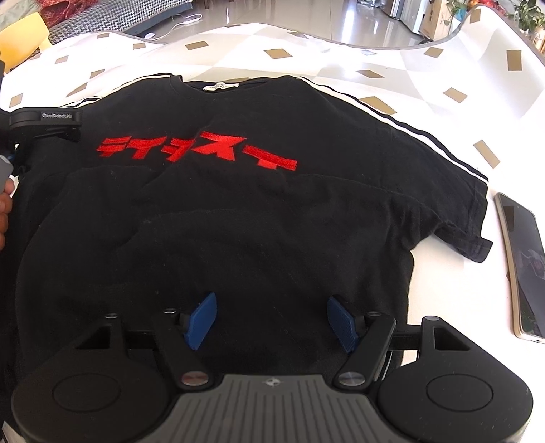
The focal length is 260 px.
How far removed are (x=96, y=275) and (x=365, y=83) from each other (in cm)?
44.2

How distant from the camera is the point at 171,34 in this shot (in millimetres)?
1256

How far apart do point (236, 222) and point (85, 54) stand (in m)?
0.83

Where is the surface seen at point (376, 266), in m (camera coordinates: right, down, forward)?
(0.070, 0.030, 0.168)

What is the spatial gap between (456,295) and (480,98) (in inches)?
16.41

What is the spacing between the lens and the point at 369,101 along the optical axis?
29.6 cm

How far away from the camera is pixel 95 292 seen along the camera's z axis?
0.507 feet

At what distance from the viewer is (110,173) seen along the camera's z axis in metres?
0.22

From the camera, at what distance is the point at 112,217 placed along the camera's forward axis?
7.47 inches

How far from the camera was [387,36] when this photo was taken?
5.288ft

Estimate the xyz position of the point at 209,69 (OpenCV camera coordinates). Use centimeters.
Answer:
(-10.3, -25.3, 38.3)

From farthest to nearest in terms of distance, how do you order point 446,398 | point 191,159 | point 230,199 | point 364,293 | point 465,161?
point 465,161
point 191,159
point 230,199
point 364,293
point 446,398

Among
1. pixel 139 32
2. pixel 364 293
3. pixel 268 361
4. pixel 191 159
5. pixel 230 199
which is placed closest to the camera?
pixel 268 361

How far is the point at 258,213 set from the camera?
0.19m

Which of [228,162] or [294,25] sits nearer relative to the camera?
[228,162]

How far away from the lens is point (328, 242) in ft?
0.59

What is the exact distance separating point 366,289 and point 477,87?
490 millimetres

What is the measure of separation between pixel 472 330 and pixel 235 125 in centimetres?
27.3

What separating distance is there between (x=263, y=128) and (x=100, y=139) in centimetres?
18.5

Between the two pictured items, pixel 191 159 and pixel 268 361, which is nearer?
pixel 268 361

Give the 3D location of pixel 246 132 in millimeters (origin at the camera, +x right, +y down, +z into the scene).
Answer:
(-24, -84, 241)

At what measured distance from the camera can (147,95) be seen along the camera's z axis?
28.9 centimetres
